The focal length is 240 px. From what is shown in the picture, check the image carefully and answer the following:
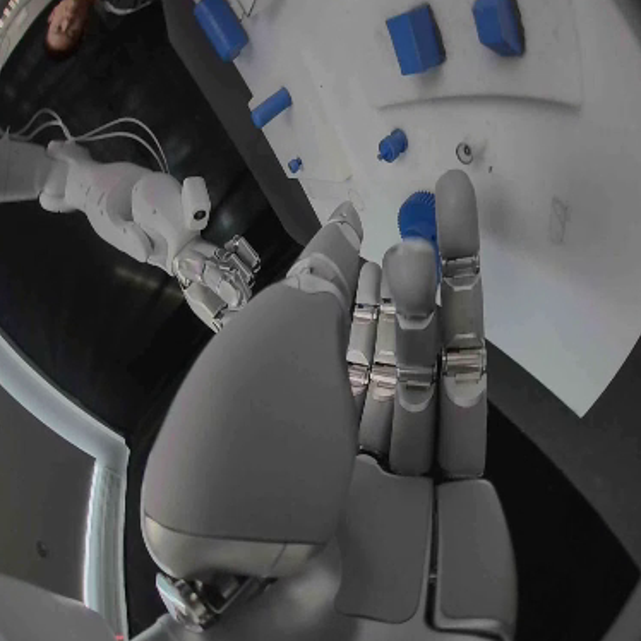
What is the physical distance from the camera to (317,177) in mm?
243

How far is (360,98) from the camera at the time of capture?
13.1 cm

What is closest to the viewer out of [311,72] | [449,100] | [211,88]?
[449,100]

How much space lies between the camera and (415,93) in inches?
3.59

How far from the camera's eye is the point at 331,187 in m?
0.258

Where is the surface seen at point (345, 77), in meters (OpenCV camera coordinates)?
(0.019, -0.135, 0.127)

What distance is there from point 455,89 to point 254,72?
244mm

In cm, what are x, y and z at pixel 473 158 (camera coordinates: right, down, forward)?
(8.1, -6.7, 9.5)

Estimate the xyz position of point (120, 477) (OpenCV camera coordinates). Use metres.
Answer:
(-1.512, 0.976, 1.210)

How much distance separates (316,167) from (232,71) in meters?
0.213

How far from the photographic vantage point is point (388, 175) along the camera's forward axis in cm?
16.6

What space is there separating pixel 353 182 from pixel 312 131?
5.6cm

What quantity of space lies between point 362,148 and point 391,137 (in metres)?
0.050

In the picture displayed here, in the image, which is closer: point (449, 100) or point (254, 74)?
point (449, 100)

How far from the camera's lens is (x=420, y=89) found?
3.44 inches

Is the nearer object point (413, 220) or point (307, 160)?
point (413, 220)

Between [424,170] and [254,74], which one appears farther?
[254,74]

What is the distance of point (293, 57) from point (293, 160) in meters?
0.110

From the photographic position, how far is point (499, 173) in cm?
8.7

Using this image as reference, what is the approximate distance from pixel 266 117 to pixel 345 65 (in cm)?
8.5

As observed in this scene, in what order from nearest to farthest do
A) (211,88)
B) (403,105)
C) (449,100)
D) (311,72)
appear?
(449,100)
(403,105)
(311,72)
(211,88)

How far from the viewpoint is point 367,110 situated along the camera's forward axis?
0.135 m

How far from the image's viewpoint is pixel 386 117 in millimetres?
126
